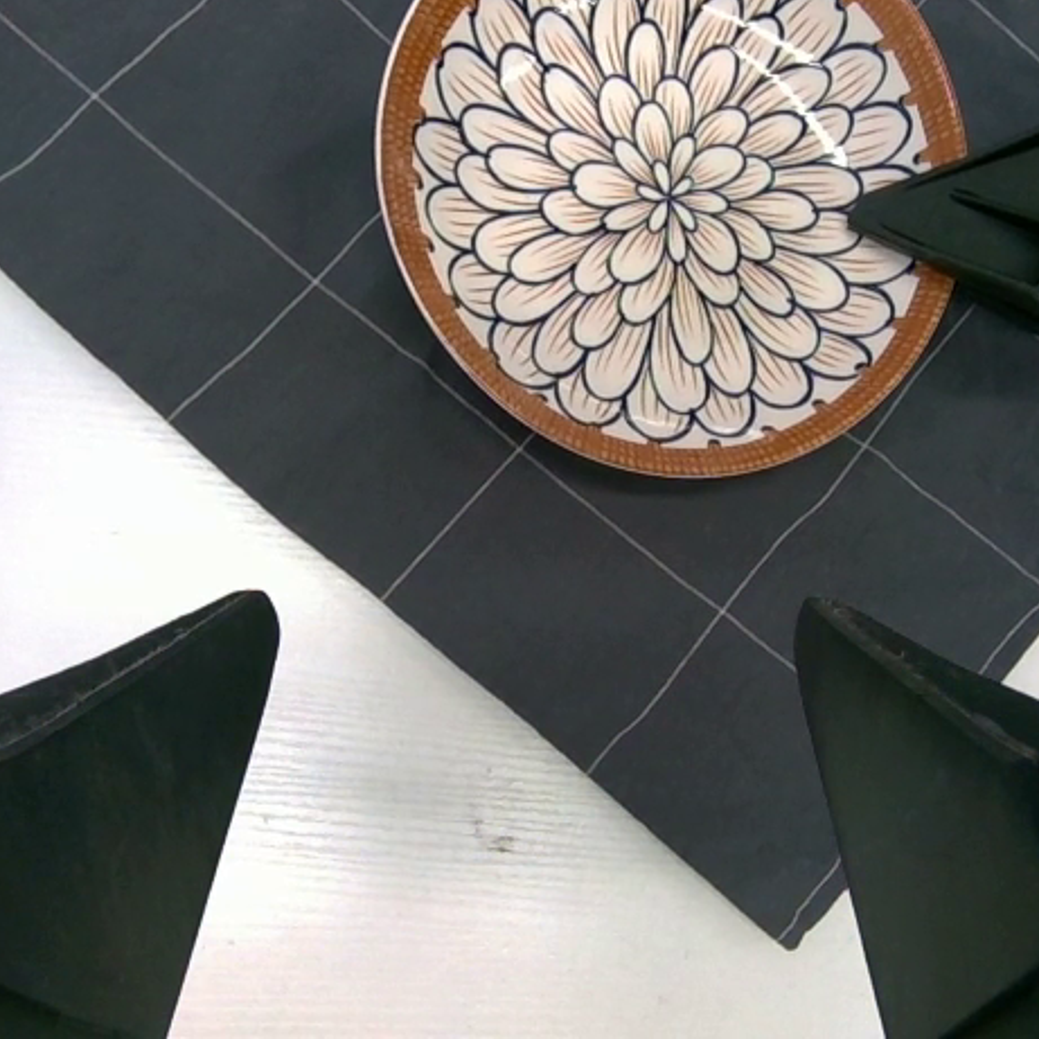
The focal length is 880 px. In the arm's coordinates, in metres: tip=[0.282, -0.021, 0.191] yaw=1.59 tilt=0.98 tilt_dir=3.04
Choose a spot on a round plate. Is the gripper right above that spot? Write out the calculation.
Round plate: at (629, 147)
Where the gripper would land: (469, 598)
Gap right in the picture: about 0.054 m
Gap up in the picture: about 0.163 m
Picture right, in the arm's axes = (cos(yaw), sin(yaw)) = (cos(1.59), sin(1.59)) = (-0.019, 1.000)
Picture up, in the arm's axes = (-sin(yaw), cos(yaw)) = (-1.000, -0.019)
Move = gap right * picture right + gap up * picture up = 0.054 * (-0.019, 1.000) + 0.163 * (-1.000, -0.019) = (-0.164, 0.051) m
Target = tip + move = (0.282, -0.021) + (-0.164, 0.051) = (0.118, 0.030) m
Distance to move = sqrt((-0.164)^2 + 0.051^2) = 0.172 m
Lined up (within 0.02 m)? 0.172 >= 0.02, so no
